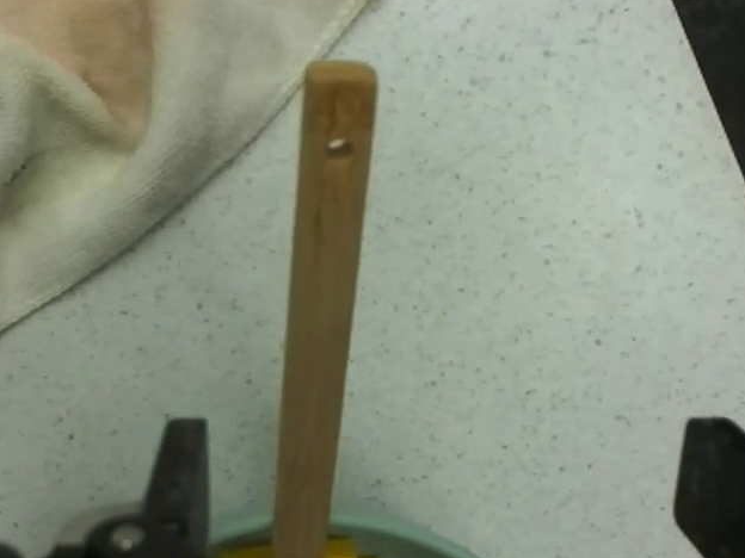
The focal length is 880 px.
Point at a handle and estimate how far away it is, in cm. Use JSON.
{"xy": [338, 82], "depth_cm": 14.8}
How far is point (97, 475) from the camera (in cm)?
34.5
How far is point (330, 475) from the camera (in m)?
0.22
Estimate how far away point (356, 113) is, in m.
0.15
